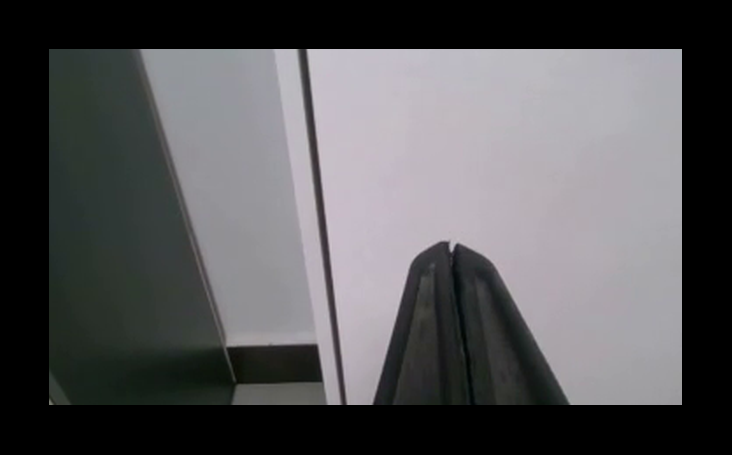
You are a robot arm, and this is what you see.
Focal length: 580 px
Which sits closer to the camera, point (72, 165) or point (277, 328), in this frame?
point (72, 165)

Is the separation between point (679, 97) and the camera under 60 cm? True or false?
true

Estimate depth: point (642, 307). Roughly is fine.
33 cm

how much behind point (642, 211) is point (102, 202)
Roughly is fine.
17 cm

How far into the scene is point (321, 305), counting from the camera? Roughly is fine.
34 cm

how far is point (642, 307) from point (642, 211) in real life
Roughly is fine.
7 cm

